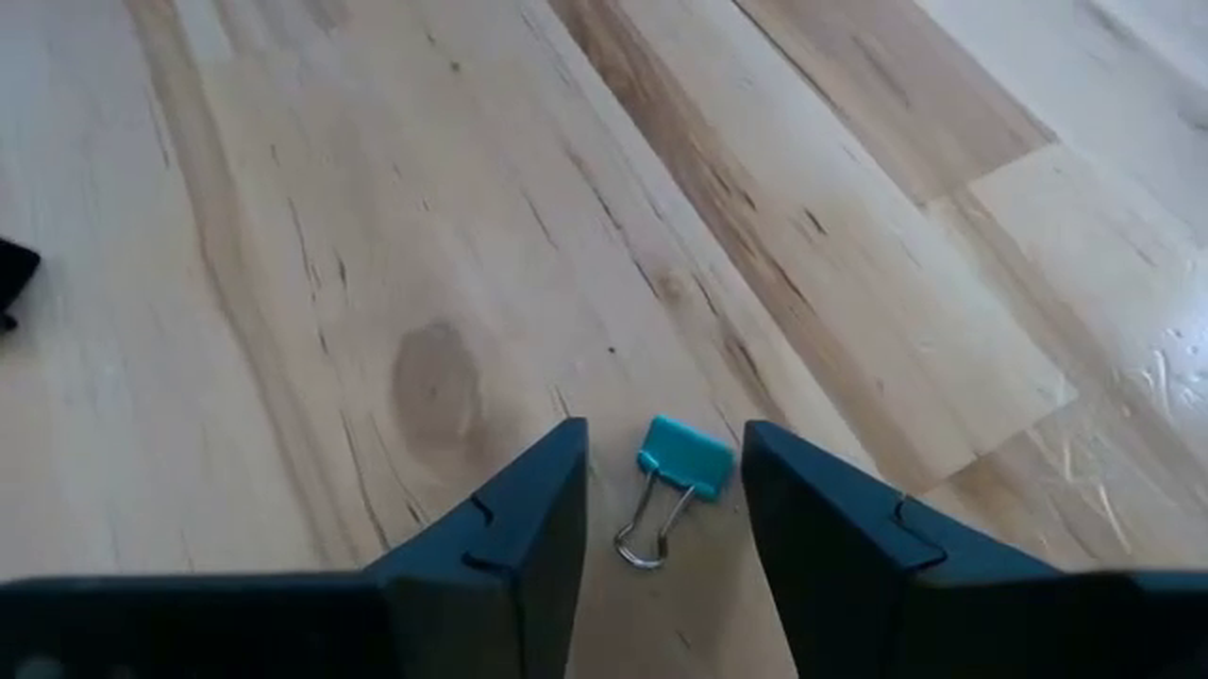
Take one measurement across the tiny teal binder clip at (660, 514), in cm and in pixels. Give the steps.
Physical span ~ 2.6 cm
Edge pixels: (635, 567), (699, 432)
Apparent span = sqrt((699 - 635)**2 + (567 - 432)**2) = 149 px
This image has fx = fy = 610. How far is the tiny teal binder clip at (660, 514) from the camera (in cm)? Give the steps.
Depth = focal length * physical span / apparent span = 610 * 2.6 / 149 = 10.6 cm
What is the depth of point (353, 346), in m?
0.12
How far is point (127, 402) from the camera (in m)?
0.12
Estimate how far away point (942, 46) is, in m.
0.16
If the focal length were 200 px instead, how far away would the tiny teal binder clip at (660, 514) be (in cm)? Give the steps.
Depth = focal length * physical span / apparent span = 200 * 2.6 / 149 = 3.5 cm
